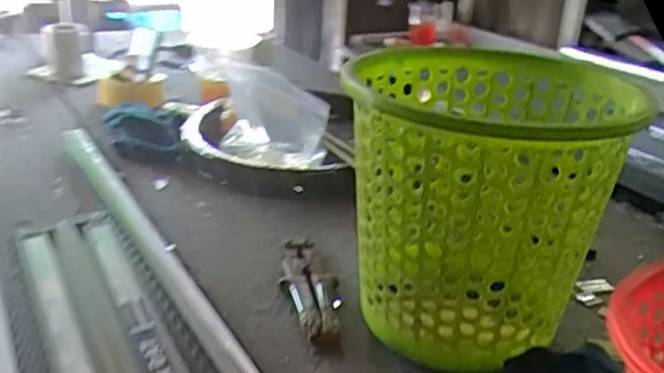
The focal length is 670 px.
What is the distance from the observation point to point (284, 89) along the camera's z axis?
93.8 centimetres

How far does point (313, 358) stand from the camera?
0.601m

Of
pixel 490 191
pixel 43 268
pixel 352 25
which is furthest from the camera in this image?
pixel 352 25

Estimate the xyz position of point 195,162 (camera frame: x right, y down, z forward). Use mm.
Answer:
(-197, -34, 960)

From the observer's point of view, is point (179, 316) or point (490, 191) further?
point (179, 316)

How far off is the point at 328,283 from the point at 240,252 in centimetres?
15.3

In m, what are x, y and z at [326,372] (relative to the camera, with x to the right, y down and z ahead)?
(-0.005, 0.162, 0.582)

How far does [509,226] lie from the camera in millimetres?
488

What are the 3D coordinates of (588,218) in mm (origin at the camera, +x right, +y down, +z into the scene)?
(201, 25, 529)

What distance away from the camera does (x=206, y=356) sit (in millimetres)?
563

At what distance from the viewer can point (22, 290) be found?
1.994 feet

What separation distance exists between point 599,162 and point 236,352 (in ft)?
1.067

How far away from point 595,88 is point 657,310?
10.30 inches

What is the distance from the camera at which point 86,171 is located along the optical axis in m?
0.940

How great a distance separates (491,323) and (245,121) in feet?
1.712

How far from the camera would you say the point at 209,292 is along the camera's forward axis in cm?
69.7

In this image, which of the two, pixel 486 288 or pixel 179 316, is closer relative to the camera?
pixel 486 288

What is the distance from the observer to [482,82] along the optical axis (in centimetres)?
66.9

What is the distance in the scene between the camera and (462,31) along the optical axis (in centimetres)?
209.3

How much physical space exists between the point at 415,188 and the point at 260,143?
471mm

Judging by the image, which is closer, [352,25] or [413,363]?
[413,363]

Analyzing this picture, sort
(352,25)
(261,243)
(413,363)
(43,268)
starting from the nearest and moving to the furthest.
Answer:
1. (413,363)
2. (43,268)
3. (261,243)
4. (352,25)

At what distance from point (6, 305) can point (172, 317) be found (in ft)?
0.501
